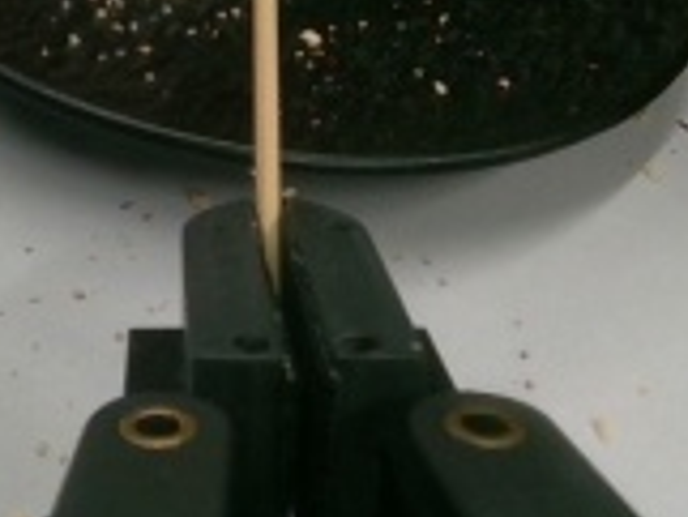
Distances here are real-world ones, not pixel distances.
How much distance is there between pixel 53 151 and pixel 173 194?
2.5cm

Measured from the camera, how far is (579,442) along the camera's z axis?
0.542 feet

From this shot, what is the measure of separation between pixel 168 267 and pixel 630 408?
0.083 m

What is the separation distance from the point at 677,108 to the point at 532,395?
0.094 meters

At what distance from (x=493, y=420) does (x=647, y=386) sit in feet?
0.357

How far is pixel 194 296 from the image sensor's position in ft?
0.285

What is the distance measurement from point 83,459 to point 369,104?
0.404ft

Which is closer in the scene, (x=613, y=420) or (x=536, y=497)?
(x=536, y=497)

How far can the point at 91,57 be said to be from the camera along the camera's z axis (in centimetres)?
16.7

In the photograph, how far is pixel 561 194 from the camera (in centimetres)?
20.1

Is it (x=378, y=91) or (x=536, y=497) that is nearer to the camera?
(x=536, y=497)

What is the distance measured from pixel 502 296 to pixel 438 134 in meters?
0.033

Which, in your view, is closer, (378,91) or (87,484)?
(87,484)

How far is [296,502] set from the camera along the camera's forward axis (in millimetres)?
88

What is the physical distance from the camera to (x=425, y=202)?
0.622 ft

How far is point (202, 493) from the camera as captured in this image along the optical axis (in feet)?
0.211

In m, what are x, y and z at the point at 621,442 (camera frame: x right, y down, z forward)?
(0.045, 0.030, 0.167)

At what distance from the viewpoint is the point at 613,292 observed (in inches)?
7.40

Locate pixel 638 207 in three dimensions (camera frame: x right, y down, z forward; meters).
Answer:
(0.059, -0.011, 0.205)

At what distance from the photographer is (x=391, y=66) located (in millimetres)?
193

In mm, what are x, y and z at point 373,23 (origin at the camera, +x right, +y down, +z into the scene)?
(6, -51, 205)
